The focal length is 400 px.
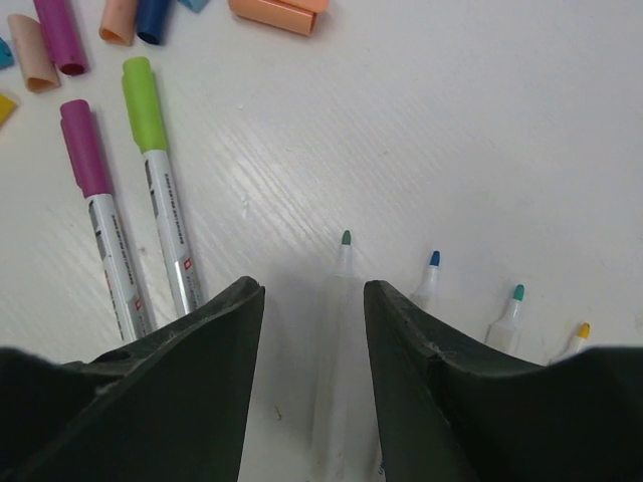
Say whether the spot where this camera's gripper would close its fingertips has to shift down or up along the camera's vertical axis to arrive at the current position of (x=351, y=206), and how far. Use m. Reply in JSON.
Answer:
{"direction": "up", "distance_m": 0.033}

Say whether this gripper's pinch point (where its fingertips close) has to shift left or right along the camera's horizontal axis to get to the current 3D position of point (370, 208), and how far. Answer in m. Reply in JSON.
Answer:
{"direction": "right", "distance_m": 0.025}

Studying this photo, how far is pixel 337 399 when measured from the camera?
0.546 ft

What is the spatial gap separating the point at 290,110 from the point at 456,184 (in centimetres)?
8.2

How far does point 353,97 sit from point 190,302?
0.378ft

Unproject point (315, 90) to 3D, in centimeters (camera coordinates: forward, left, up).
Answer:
(18.0, 0.1, 6.7)

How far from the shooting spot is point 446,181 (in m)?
0.179

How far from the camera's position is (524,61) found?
187mm

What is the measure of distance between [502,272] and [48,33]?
224mm

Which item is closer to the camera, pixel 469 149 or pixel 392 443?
pixel 392 443

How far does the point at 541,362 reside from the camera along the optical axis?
0.174 metres

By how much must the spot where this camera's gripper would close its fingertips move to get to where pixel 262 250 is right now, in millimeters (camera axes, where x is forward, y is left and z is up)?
(23, 22, 13)

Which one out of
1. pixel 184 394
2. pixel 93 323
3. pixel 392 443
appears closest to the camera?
pixel 184 394

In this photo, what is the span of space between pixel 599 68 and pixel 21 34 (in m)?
0.262

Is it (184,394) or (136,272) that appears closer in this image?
(184,394)

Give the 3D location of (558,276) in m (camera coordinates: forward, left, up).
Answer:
(0.178, -0.109, -0.018)

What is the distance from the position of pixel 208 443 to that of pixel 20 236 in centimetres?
14.3

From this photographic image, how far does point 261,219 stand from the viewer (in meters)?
0.174

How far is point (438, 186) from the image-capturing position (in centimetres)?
17.9

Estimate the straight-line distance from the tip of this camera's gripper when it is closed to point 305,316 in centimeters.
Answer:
2.7

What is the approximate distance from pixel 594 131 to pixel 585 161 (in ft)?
0.052

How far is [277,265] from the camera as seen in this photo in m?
0.172

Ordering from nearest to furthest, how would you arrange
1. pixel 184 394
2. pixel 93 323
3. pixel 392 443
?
pixel 184 394, pixel 392 443, pixel 93 323

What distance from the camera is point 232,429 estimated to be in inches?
4.02

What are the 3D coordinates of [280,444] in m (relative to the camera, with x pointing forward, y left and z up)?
(0.166, 0.016, -0.087)

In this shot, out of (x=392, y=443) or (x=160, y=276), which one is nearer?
(x=392, y=443)

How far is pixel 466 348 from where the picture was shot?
7.9cm
